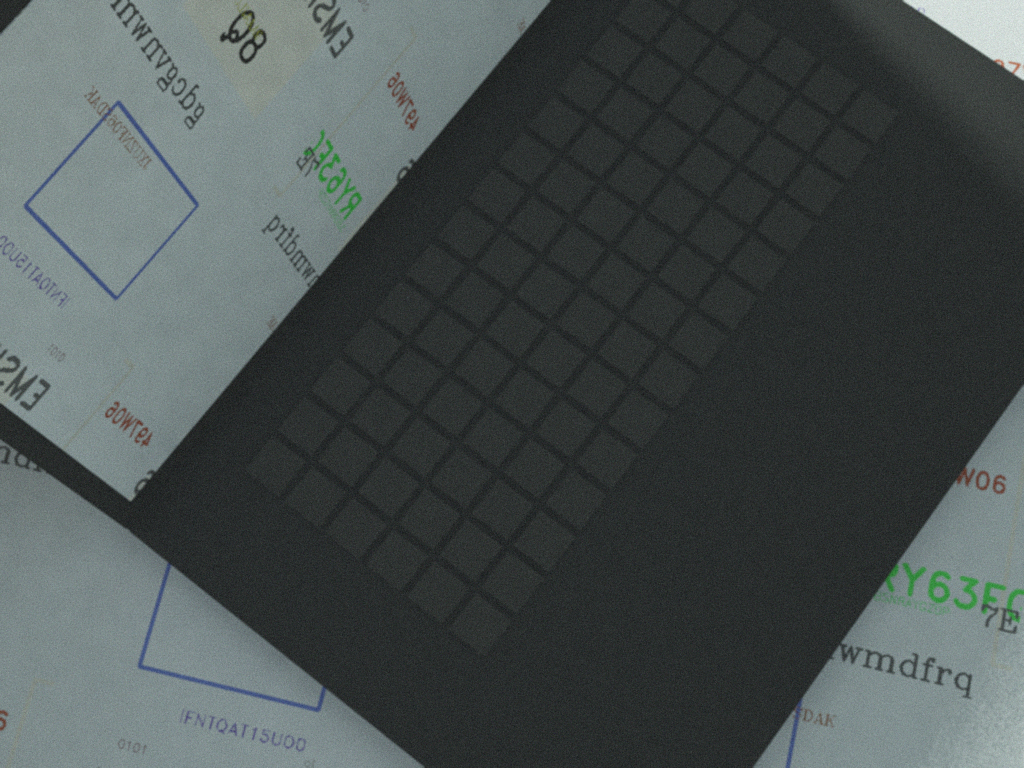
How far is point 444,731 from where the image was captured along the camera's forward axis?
542mm

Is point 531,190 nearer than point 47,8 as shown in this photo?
No

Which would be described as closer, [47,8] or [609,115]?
[47,8]

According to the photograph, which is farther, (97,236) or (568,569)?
(568,569)

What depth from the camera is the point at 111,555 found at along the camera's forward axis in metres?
0.570

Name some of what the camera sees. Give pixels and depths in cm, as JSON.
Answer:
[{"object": "laptop", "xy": [515, 336], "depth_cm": 57.7}]

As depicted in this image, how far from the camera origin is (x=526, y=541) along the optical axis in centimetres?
55.7

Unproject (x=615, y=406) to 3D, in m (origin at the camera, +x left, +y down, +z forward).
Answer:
(-0.038, 0.008, 0.571)

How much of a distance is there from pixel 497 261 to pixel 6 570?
215 millimetres

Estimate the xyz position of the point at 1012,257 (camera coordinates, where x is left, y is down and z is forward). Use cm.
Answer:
(-19.0, -4.8, 58.5)

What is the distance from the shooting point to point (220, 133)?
0.483m

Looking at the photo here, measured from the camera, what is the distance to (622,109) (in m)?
0.600

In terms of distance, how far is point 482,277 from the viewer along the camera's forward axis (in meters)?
0.584

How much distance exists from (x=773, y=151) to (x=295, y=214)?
0.188 metres

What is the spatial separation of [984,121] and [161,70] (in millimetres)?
324

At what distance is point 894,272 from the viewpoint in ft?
1.915

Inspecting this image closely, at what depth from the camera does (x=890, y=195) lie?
59.1 cm

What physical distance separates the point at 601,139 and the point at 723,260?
0.067 metres
